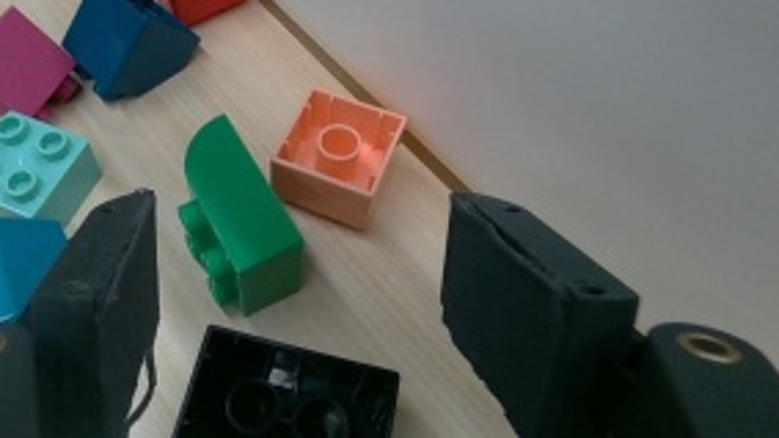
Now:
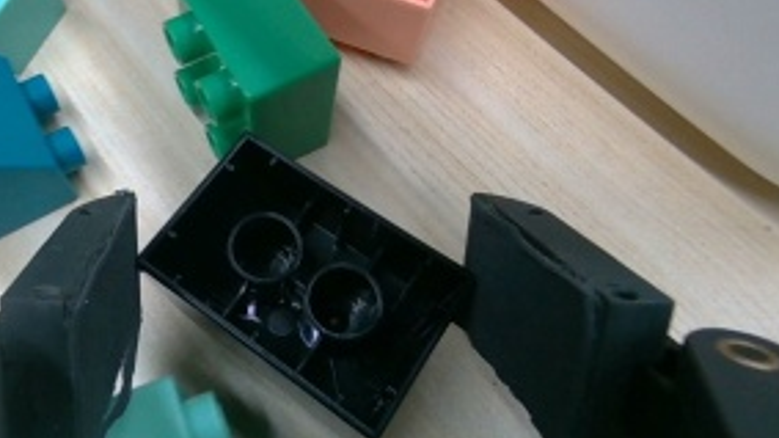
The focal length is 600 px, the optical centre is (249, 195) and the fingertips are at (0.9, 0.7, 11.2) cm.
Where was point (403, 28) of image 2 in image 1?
[356, 207]
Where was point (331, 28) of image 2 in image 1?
[305, 204]
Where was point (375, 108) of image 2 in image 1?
[337, 262]
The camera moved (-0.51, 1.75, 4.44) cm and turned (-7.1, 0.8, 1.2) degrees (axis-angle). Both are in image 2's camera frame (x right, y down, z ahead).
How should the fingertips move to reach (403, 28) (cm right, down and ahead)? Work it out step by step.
Same point in image 1: (356, 207)
Lens distortion: small
Corrected for the turn = (356, 207) rotated by (7.1, -0.8, -1.2) degrees = (347, 130)
Disparity in y = 130 - 28 = 102 px
Pixels from centre = 130 - 195 = -65 px
Depth = (focal length * move down - pixels from centre * move ahead) / disparity = (600 * 1.75 - (-65) * 4.44) / 102 = (1050 - (-288.6)) / 102 = 1338.6 / 102 = 13.1 cm
Right of the camera = (x - centre x) * depth / focal length = (403 - 249) * 13.1 / 600 = 3.4 cm
Down from the camera = (y - centre y) * depth / focal length = (28 - 195) * 13.1 / 600 = -3.6 cm
From the fingertips = (right, down, depth) - fingertips = (3.4, -3.6, 13.1) - (0.9, 0.7, 11.2) = (2.5, -4.3, 1.9) cm
Between the fingers? no
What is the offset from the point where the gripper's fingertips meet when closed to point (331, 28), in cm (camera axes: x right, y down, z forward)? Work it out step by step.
Same point in image 1: (305, 204)
Lens distortion: small
Corrected for the turn = (305, 204) rotated by (7.1, -0.8, -1.2) degrees = (296, 128)
Disparity in y = 128 - 28 = 100 px
Pixels from centre = 128 - 195 = -67 px
Depth = (focal length * move down - pixels from centre * move ahead) / disparity = (600 * 1.75 - (-67) * 4.44) / 100 = (1050 - (-297.48)) / 100 = 1347.48 / 100 = 13.5 cm
Right of the camera = (x - centre x) * depth / focal length = (331 - 249) * 13.5 / 600 = 1.8 cm
Down from the camera = (y - centre y) * depth / focal length = (28 - 195) * 13.5 / 600 = -3.8 cm
From the fingertips = (right, down, depth) - fingertips = (1.8, -3.8, 13.5) - (0.9, 0.7, 11.2) = (0.9, -4.5, 2.3) cm
Between the fingers? no
